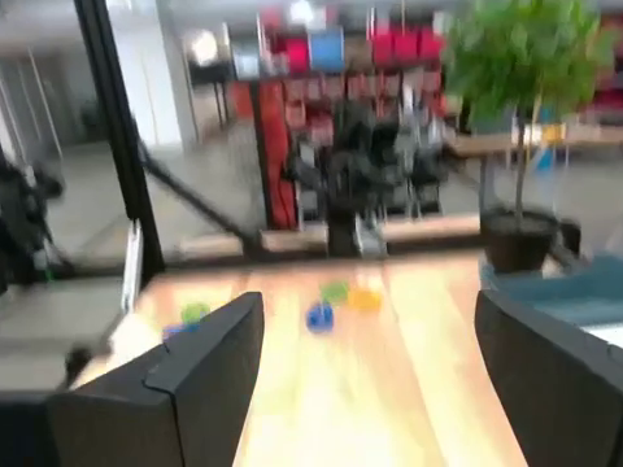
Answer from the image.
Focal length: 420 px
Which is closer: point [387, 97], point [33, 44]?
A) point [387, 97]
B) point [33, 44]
A
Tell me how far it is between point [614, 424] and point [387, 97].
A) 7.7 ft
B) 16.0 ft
A
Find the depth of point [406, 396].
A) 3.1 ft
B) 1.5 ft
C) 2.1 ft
B
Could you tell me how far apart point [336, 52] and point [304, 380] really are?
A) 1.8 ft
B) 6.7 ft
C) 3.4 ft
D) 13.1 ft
B
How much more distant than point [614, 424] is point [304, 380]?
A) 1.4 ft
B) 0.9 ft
A
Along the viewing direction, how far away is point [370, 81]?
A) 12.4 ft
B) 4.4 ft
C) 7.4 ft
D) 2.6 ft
C
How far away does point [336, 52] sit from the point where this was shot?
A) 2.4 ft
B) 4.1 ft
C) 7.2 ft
C
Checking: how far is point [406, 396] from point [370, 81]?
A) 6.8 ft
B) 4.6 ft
A
